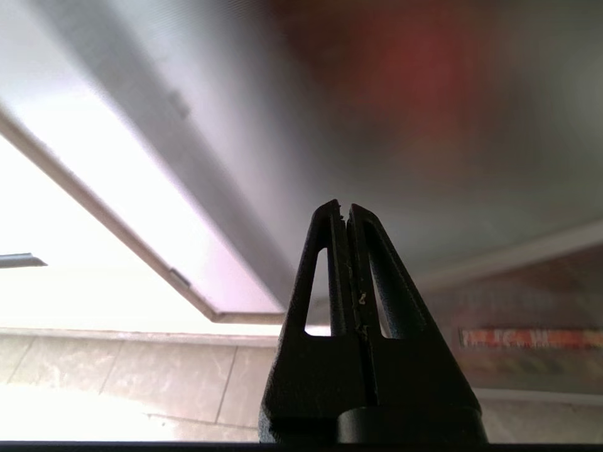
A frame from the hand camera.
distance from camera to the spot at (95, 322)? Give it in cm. Close to 177.6 cm.
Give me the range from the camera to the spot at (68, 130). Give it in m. Close to 0.868 m.
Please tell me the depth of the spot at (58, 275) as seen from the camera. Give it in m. Approximately 1.438 m.
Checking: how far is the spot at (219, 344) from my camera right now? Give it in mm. I'd estimate 1636 mm.
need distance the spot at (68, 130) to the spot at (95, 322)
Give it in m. Close to 1.168 m.
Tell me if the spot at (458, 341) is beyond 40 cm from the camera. yes
